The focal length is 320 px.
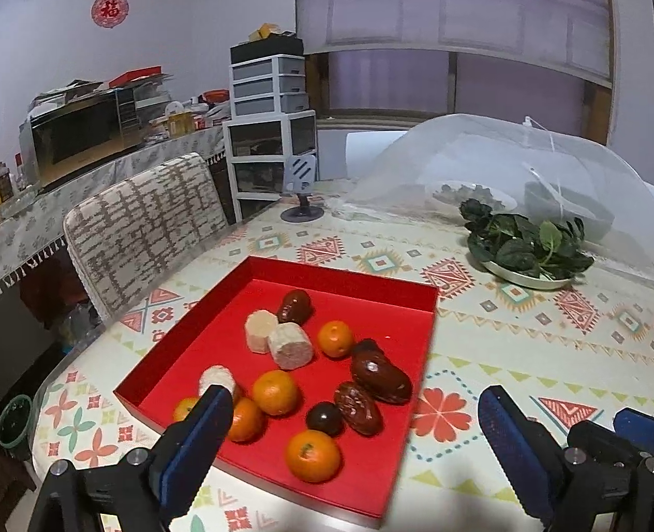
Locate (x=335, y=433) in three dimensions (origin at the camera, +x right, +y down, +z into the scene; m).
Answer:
(0.004, 0.120, 0.206)

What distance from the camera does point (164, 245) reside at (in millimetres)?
638

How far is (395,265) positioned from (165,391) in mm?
319

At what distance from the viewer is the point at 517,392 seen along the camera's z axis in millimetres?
227

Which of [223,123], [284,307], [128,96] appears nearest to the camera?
[284,307]

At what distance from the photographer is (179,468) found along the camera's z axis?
0.065 meters

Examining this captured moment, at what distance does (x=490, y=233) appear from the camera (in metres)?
0.408

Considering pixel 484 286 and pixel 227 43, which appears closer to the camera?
pixel 484 286

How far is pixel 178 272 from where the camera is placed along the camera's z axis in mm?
447

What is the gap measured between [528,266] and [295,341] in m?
0.304

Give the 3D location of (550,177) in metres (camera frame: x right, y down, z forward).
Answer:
(0.419, -0.183, 0.481)

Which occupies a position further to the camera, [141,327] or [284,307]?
[141,327]

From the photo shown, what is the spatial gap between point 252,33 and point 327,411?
1.708 m

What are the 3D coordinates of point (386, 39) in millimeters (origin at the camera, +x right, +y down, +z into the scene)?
(247, -1078, 1205)

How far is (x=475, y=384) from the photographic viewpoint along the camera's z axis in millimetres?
243

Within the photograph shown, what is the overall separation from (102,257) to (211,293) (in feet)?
1.162

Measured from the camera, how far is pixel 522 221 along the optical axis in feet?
1.225

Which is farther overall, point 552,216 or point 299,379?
point 552,216

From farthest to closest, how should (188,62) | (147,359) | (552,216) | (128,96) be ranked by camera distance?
(188,62), (128,96), (552,216), (147,359)

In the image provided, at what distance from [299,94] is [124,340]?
148.5cm

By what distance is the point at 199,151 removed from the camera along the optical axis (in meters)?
1.415

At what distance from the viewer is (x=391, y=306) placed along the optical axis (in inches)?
13.35

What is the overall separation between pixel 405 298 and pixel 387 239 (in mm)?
174
